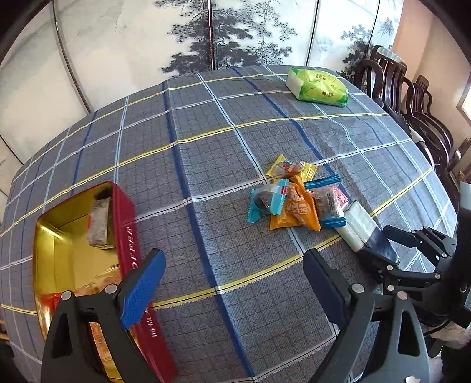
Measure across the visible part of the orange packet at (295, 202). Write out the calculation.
True span ~ 5.6 cm
Edge pixels: (295, 226), (296, 175)
Span in pixels = sqrt((296 - 295)**2 + (226 - 175)**2) = 51 px
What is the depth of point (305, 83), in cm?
29.8
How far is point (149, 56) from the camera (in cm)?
40.1
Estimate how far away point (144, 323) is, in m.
0.119
